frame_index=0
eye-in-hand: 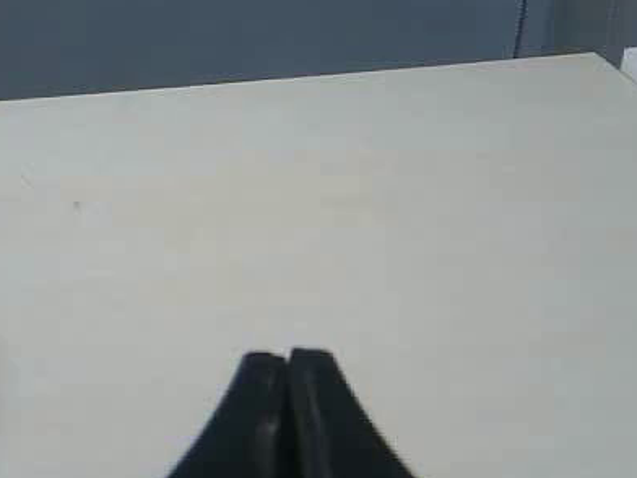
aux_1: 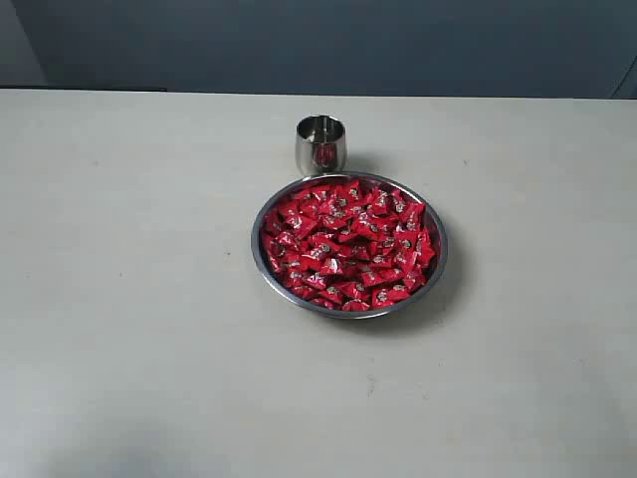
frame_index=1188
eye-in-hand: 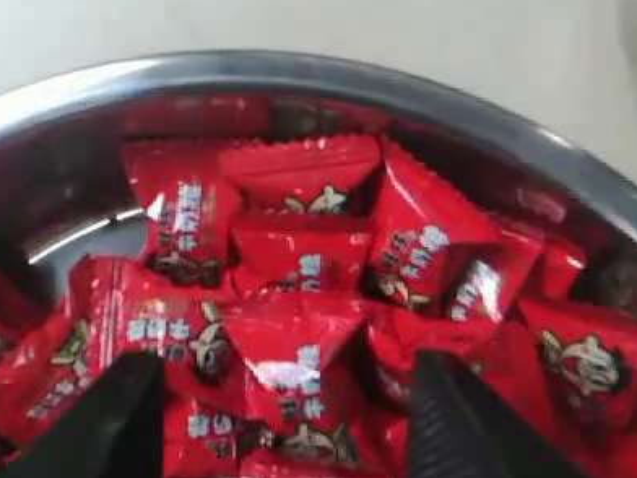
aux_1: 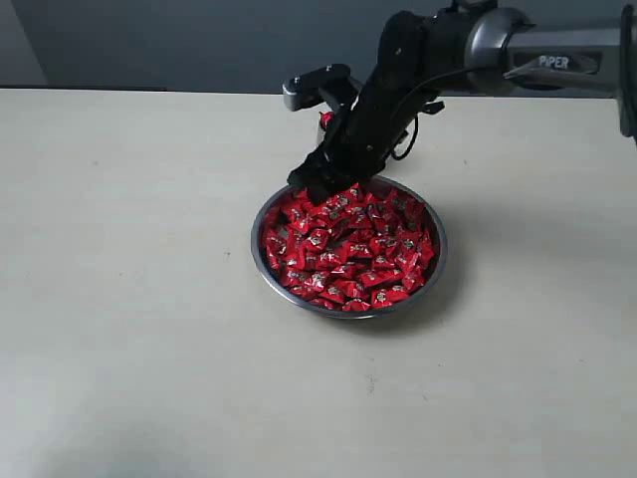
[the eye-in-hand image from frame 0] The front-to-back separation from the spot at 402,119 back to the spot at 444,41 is 15 inches.
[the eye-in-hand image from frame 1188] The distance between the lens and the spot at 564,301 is 6 inches.
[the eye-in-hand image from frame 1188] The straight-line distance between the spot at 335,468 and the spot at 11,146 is 3 inches.
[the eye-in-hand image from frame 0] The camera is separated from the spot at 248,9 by 36 inches.
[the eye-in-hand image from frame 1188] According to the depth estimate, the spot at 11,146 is 6 inches from the camera.
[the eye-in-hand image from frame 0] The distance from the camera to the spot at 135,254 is 19 inches.
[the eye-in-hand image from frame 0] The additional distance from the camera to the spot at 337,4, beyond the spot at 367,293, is 19 inches.
